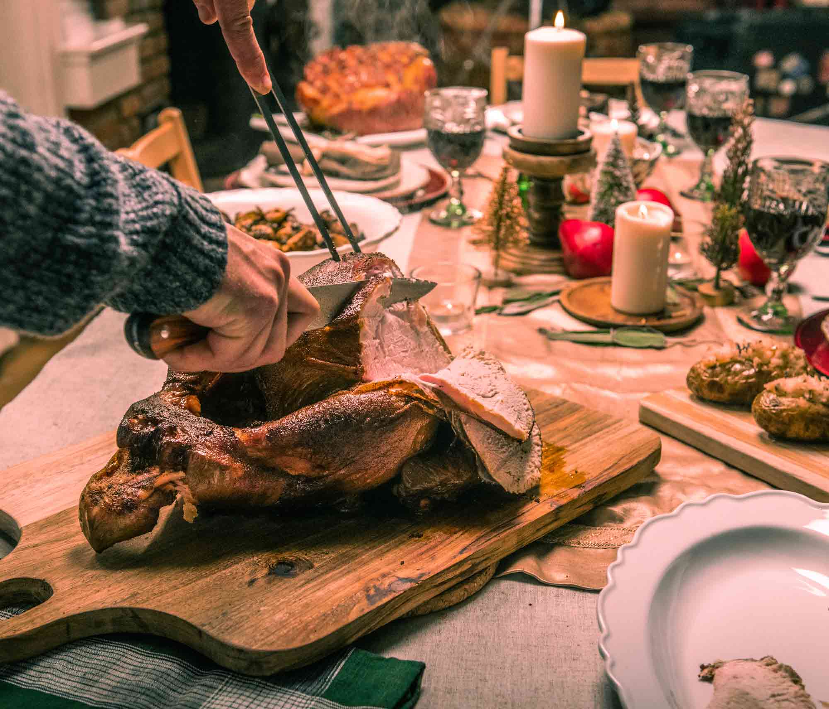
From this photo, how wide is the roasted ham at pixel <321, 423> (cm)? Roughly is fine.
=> 21 cm
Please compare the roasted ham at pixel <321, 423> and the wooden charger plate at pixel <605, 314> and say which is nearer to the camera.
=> the roasted ham
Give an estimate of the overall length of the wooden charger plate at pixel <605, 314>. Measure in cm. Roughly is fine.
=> 16 cm
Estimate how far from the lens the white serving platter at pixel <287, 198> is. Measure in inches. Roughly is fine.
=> 66 in
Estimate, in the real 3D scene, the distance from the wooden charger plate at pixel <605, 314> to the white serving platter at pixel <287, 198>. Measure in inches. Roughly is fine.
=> 17 in
